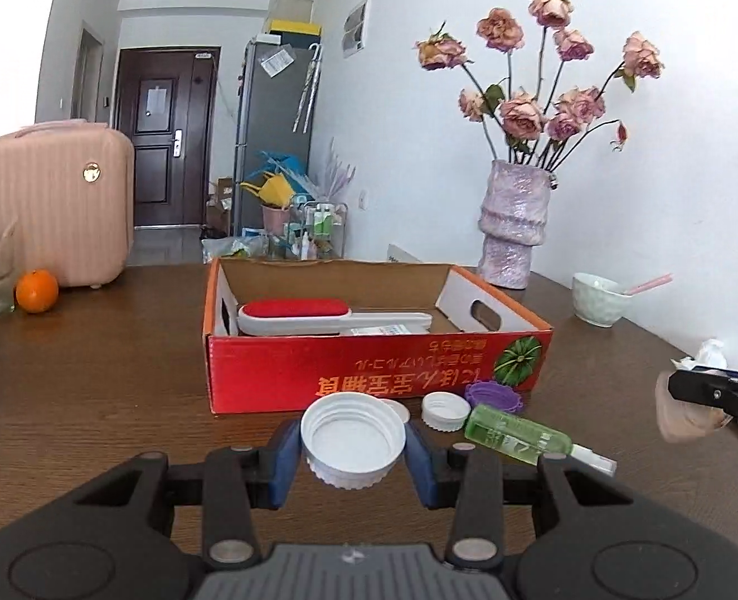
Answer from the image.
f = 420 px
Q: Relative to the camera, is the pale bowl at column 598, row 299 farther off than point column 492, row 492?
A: Yes
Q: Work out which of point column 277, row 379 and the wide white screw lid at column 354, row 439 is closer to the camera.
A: The wide white screw lid at column 354, row 439
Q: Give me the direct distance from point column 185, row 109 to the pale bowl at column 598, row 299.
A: Around 470.8 centimeters
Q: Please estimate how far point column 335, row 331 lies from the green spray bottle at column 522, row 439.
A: Around 25.1 centimeters
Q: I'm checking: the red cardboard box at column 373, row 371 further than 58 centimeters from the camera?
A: No
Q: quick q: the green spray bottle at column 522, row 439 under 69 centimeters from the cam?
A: Yes
